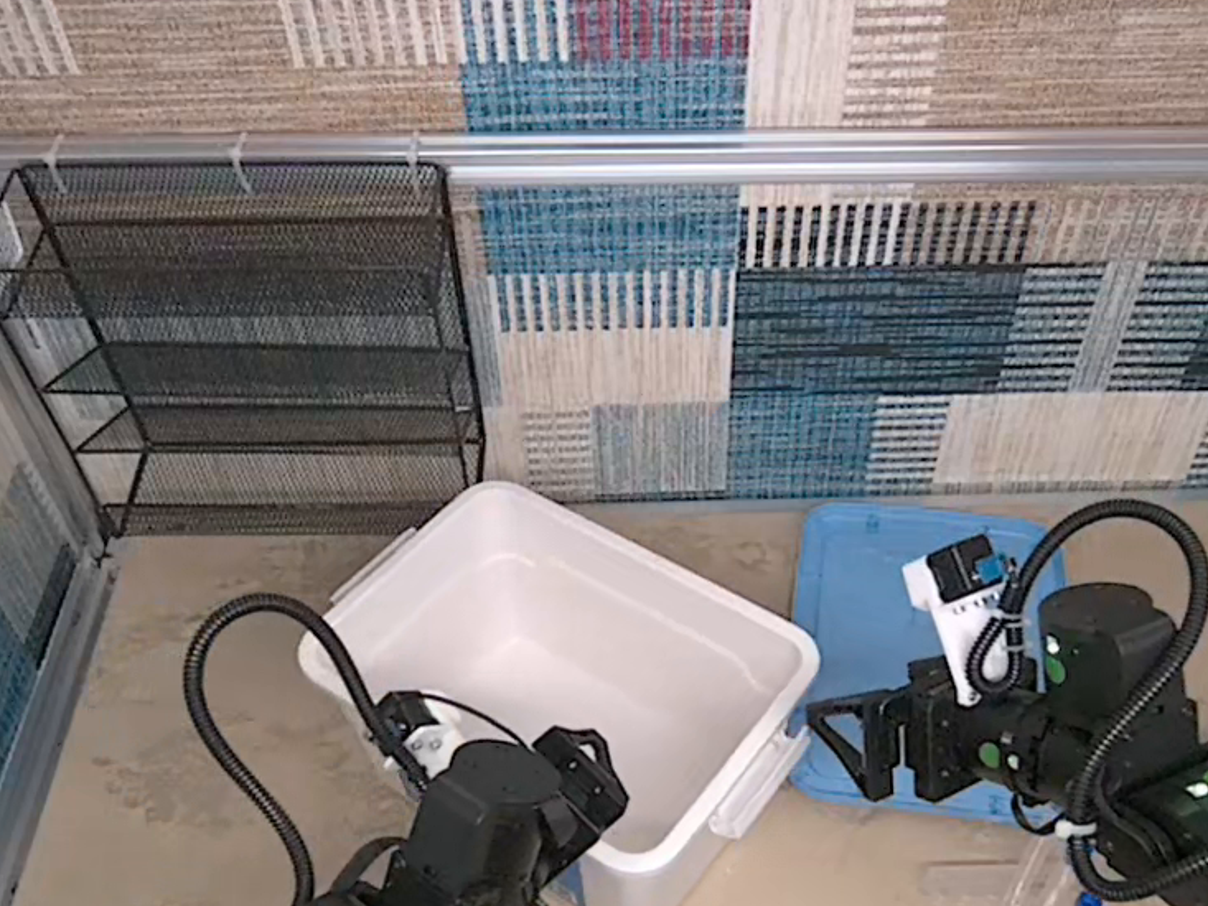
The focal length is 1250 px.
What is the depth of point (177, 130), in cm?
95.8
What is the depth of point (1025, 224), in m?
1.06
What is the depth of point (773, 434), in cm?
122.5
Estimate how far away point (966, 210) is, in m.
1.05
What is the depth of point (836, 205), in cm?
104.3
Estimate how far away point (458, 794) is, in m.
0.61
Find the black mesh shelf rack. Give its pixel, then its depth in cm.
(173, 318), 110.6 cm
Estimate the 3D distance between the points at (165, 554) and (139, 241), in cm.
30.5
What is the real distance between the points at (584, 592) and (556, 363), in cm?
26.6
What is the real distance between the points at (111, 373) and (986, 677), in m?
0.81
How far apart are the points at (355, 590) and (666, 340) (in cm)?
38.5
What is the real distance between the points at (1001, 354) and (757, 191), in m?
0.29
